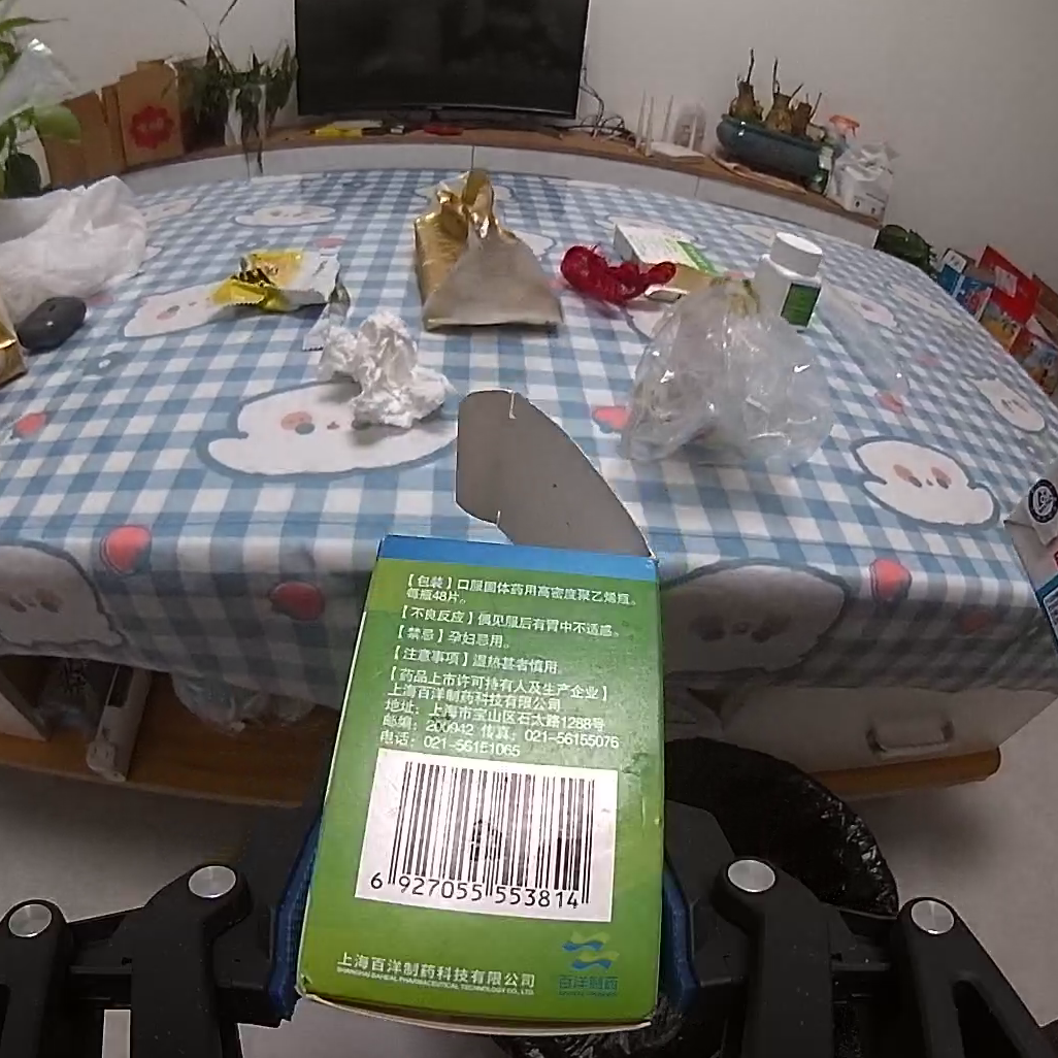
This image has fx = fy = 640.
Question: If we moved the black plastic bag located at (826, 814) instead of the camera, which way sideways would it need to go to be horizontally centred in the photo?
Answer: Left.

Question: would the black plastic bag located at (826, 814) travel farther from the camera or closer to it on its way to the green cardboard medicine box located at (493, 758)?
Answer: Closer.

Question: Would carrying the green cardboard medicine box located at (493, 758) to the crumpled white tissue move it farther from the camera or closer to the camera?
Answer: Farther.

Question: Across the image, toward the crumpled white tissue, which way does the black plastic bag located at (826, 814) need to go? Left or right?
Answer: Left.

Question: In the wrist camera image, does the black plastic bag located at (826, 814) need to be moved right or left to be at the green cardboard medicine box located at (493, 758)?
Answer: Left.

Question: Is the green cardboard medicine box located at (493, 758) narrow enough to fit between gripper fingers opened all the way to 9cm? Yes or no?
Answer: Yes.

